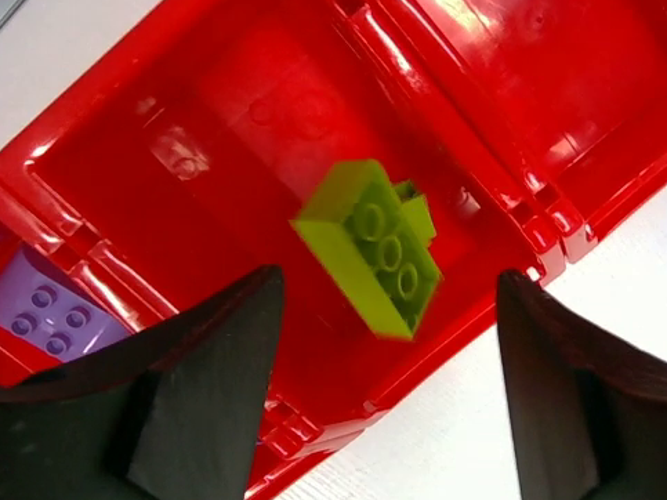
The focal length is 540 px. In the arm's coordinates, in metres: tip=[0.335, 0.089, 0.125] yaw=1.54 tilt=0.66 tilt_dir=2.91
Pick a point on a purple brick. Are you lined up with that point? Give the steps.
Purple brick: at (32, 299)
Spot straight below the gripper: (360, 199)
Error right in the picture ~ -0.142 m
Error up in the picture ~ -0.036 m
Picture right, in the arm's axes = (cos(yaw), sin(yaw)) = (cos(1.54), sin(1.54)) = (0.031, 1.000)
Picture up, in the arm's axes = (-sin(yaw), cos(yaw)) = (-1.000, 0.031)
Move = error right * picture right + error up * picture up = -0.142 * (0.031, 1.000) + (-0.036) * (-1.000, 0.031) = (0.032, -0.143) m
Target = tip + move = (0.335, 0.089) + (0.032, -0.143) = (0.367, -0.054) m
Length of the move = sqrt(0.032**2 + (-0.143)**2) = 0.147 m
Lined up (within 0.02 m)? 0.147 >= 0.02, so no
